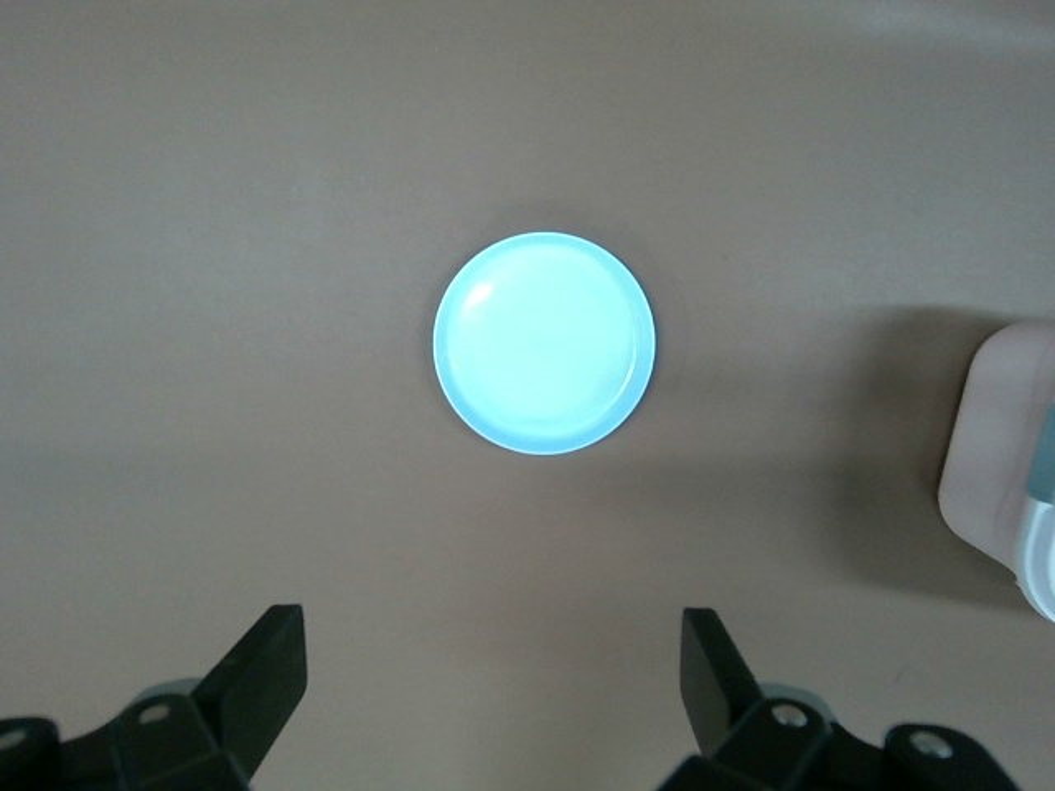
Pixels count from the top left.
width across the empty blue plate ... 0.187 meters
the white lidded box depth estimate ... 0.473 meters
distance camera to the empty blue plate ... 0.545 meters
